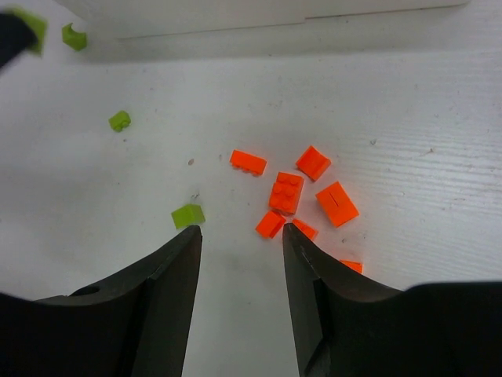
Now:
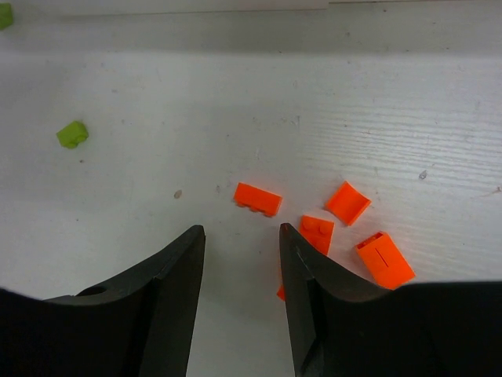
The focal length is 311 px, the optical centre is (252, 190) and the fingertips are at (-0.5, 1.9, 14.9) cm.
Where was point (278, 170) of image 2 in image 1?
[265, 141]
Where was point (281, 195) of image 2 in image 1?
[265, 159]
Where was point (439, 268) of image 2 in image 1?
[384, 212]
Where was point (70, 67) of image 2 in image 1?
[122, 74]
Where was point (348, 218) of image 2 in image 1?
[313, 174]
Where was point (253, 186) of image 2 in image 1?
[245, 152]
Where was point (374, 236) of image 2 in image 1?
[330, 185]
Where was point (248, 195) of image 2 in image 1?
[241, 160]
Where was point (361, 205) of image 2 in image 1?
[323, 164]
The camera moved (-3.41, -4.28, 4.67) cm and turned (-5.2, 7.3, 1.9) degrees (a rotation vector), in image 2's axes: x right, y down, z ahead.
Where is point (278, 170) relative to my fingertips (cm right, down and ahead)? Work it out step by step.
Match in image 1: (265, 141)
Lens distortion: small
Without the rotation = (265, 141) rotated by (5.2, -7.3, -1.9) degrees = (223, 112)
Parallax in y = 112 - 170 = -58 px
Pixels from centre = 112 - 190 = -78 px
Depth = (focal length * move down - pixels from centre * move ahead) / parallax = (311 * (-4.28) - (-78) * 4.67) / (-58) = (-1331.08 - (-364.26)) / (-58) = -966.82 / (-58) = 16.7 cm
Right of the camera = (x - centre x) * depth / focal length = (278 - 252) * 16.7 / 311 = 1.4 cm
Down from the camera = (y - centre y) * depth / focal length = (170 - 190) * 16.7 / 311 = -1.1 cm
Offset = (right, down, depth) - fingertips = (1.4, -1.1, 16.7) - (-0.5, 1.9, 14.9) = (1.9, -3.0, 1.8) cm
Between the fingers? no
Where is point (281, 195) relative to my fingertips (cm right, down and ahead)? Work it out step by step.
Match in image 1: (265, 159)
Lens distortion: small
Without the rotation = (265, 159) rotated by (5.2, -7.3, -1.9) degrees = (224, 130)
Parallax in y = 130 - 195 = -65 px
Pixels from centre = 130 - 190 = -60 px
Depth = (focal length * move down - pixels from centre * move ahead) / parallax = (311 * (-4.28) - (-60) * 4.67) / (-65) = (-1331.08 - (-280.2)) / (-65) = -1050.88 / (-65) = 16.2 cm
Right of the camera = (x - centre x) * depth / focal length = (281 - 252) * 16.2 / 311 = 1.5 cm
Down from the camera = (y - centre y) * depth / focal length = (195 - 190) * 16.2 / 311 = 0.3 cm
Offset = (right, down, depth) - fingertips = (1.5, 0.3, 16.2) - (-0.5, 1.9, 14.9) = (2.0, -1.6, 1.3) cm
Between the fingers? no
